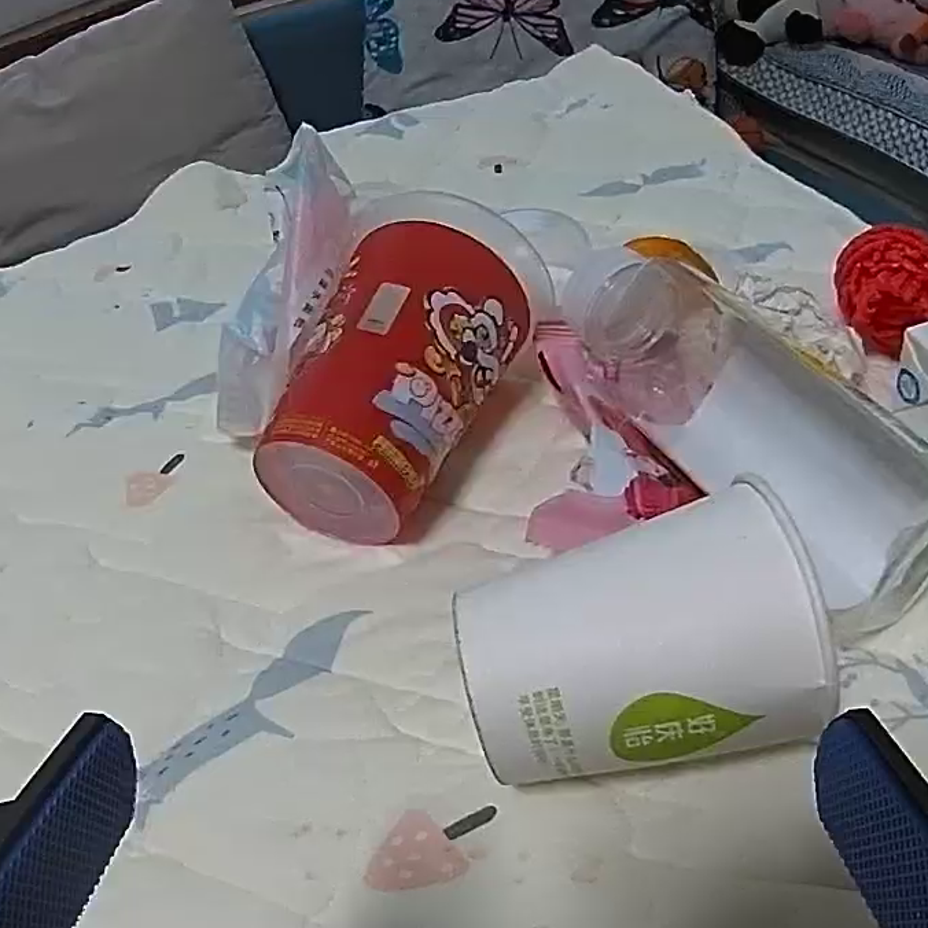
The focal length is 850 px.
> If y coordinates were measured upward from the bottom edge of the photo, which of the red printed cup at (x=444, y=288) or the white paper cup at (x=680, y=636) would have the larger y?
the red printed cup
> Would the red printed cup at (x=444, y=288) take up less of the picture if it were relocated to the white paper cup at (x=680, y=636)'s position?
no
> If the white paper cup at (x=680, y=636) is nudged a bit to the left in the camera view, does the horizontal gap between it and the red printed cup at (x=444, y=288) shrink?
yes
